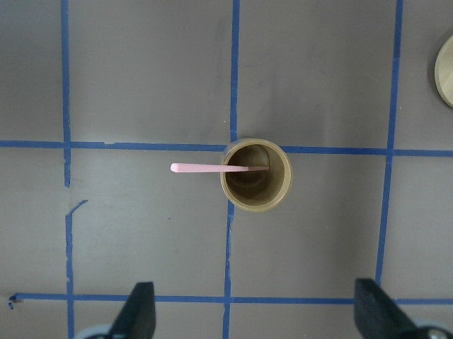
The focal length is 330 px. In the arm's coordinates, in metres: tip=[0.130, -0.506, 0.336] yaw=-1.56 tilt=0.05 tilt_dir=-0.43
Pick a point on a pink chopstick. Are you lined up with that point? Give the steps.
Pink chopstick: pixel (177, 167)
Going straight down, the gripper lands at: (232, 196)
Gap right in the picture ≈ -0.053 m
Gap up in the picture ≈ 0.055 m
Picture right, in the arm's axes = (cos(yaw), sin(yaw)) = (cos(-1.56), sin(-1.56)) = (0.011, -1.000)
Picture up, in the arm's axes = (-sin(yaw), cos(yaw)) = (1.000, 0.011)
Move = gap right · picture right + gap up · picture up = -0.053 · (0.011, -1.000) + 0.055 · (1.000, 0.011) = (0.054, 0.054) m
Target = tip + move = (0.130, -0.506) + (0.054, 0.054) = (0.184, -0.452) m
Length of the move = √(0.054² + 0.054²) = 0.076 m
Lined up (within 0.02 m)? 0.076 ≥ 0.02, so no
